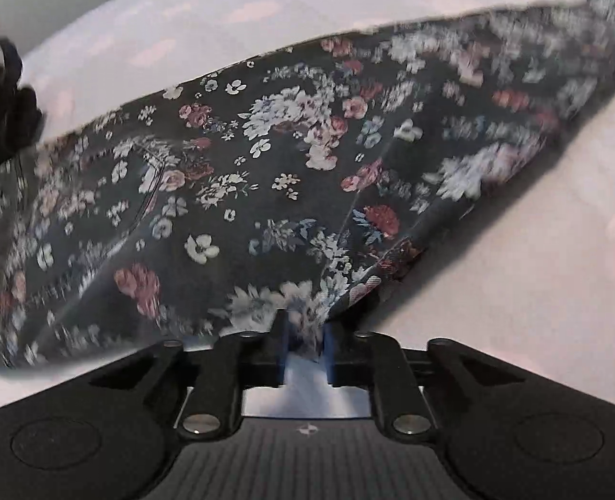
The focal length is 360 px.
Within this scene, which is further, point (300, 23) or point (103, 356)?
point (300, 23)

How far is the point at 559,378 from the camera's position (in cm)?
13.3

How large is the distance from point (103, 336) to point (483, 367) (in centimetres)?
18.4

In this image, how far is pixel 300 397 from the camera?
15.3 cm

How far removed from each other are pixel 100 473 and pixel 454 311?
6.24 inches

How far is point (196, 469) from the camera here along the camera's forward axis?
0.163ft

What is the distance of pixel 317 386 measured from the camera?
0.154 m

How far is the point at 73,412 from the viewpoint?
0.055m

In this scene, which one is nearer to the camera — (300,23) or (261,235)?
(261,235)

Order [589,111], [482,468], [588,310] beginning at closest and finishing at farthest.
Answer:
[482,468] → [588,310] → [589,111]

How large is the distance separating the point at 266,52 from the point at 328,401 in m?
0.313

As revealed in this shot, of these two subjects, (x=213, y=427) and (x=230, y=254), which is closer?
(x=213, y=427)

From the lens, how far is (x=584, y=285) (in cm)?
15.1

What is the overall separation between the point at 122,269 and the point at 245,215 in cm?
7.5

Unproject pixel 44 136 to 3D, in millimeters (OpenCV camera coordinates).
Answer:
(-315, -130, 323)

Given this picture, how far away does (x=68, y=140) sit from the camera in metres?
0.265

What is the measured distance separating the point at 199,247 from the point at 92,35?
2.144 feet

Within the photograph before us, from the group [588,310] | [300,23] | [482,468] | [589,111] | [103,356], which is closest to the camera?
[482,468]

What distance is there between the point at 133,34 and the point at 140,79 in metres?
0.200

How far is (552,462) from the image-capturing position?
41 millimetres

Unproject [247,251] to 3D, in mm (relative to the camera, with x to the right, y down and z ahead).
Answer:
(-29, 1, 174)

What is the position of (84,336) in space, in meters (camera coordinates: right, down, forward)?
(-0.128, 0.051, 0.171)

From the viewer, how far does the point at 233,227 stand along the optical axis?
0.184 meters
